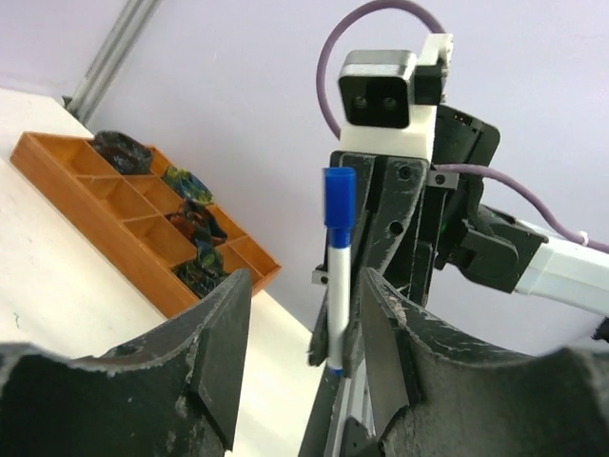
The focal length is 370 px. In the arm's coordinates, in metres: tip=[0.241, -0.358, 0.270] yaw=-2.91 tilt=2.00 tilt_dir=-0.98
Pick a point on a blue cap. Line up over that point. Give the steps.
Blue cap: pixel (339, 178)
Spot straight below the gripper: below the image
Error right in the image ≈ -0.009 m
Error up in the image ≈ 0.024 m
Image right, in the arm's axes = (cos(yaw), sin(yaw)) = (cos(-2.91), sin(-2.91)) = (-0.973, -0.230)
Image up, in the arm's axes = (-sin(yaw), cos(yaw)) = (0.230, -0.973)
Move = error right × image right + error up × image up = -0.009 × (-0.973, -0.230) + 0.024 × (0.230, -0.973) = (0.014, -0.021) m
Target = tip + move = (0.241, -0.358) + (0.014, -0.021) = (0.255, -0.379) m
Length of the move = √(0.014² + (-0.021)²) = 0.025 m
Lined up before moving (within 0.02 m)? 0.025 ≥ 0.02, so no
